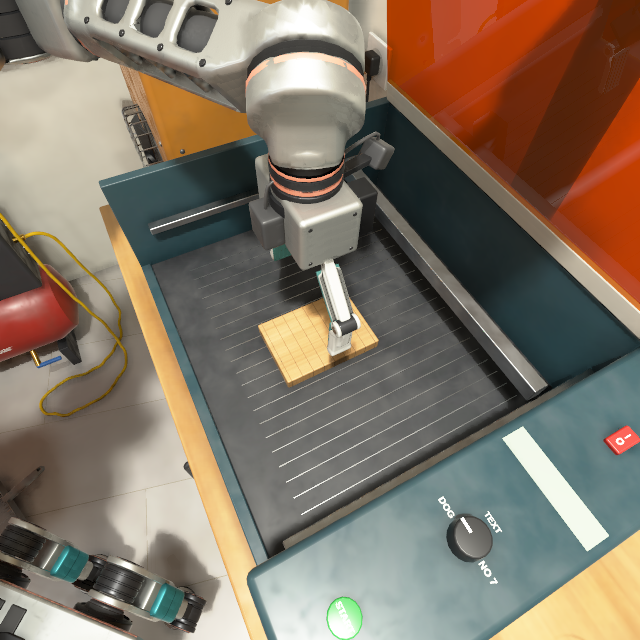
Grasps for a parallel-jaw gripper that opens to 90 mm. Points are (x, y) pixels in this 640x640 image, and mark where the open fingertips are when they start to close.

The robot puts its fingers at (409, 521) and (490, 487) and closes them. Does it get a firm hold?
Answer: No

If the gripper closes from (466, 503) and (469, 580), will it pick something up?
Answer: Yes

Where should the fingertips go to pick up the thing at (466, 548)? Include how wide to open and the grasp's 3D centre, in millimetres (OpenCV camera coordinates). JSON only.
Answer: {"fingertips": [[450, 505], [483, 576]], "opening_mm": 52, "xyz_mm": [114, 170, 338]}

